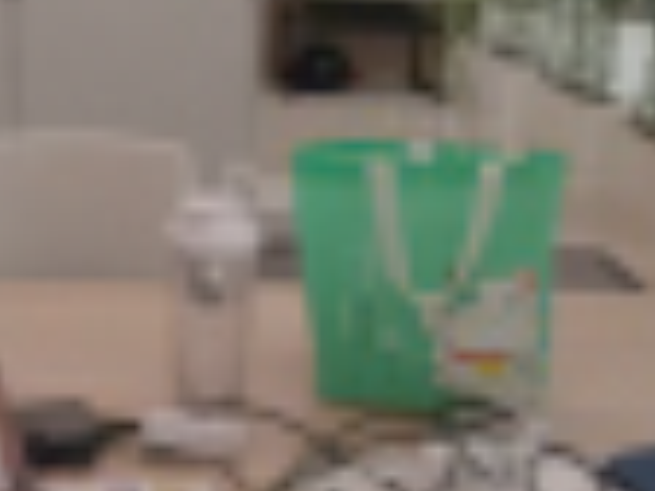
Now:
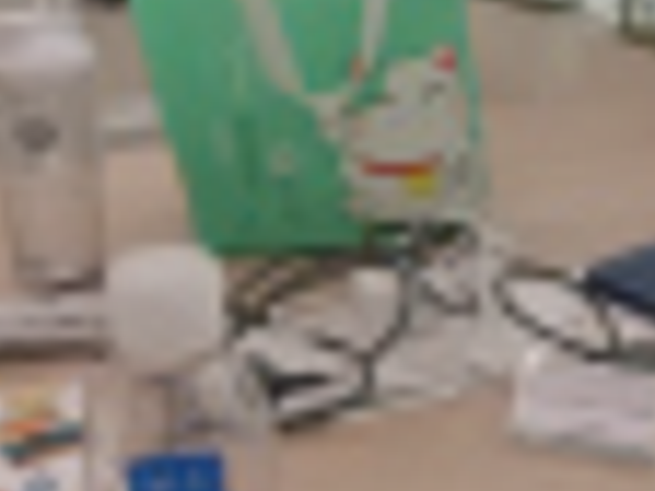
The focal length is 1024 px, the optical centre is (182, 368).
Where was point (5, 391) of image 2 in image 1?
[155, 482]
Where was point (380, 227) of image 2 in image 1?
[454, 401]
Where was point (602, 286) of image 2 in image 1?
[613, 475]
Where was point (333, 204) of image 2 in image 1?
[423, 377]
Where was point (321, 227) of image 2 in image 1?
[411, 392]
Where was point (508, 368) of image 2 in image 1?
out of view
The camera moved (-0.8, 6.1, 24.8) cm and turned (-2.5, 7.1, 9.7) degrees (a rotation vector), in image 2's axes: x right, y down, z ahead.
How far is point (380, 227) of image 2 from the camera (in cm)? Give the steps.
Same point in image 1: (454, 401)
Lens distortion: too large to triangulate
Depth by eye ≈ 78.5 cm
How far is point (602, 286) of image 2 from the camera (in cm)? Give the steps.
Same point in image 1: (613, 475)
Lens distortion: too large to triangulate
Depth by eye ≈ 70.9 cm
